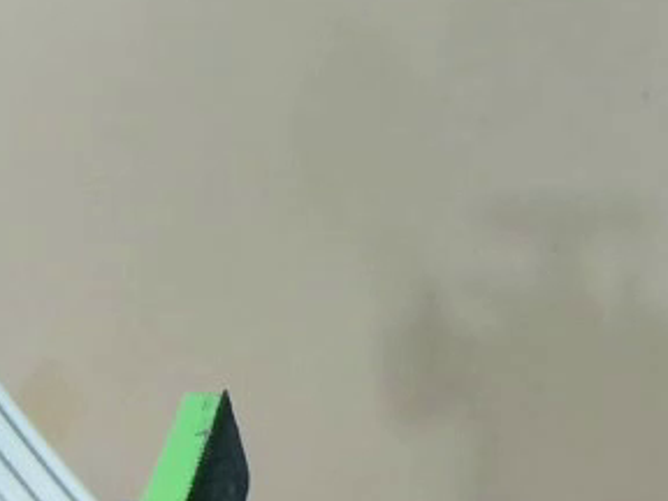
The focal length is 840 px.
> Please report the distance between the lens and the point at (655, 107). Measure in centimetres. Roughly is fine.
Roughly 42 centimetres.
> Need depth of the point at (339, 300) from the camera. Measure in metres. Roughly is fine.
Roughly 0.46 metres.
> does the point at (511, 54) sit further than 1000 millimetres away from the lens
No.
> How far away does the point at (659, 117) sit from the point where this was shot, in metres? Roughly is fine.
Roughly 0.42 metres.
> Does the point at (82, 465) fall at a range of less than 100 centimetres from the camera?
Yes.
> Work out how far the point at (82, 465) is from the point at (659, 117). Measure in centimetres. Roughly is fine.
Roughly 39 centimetres.
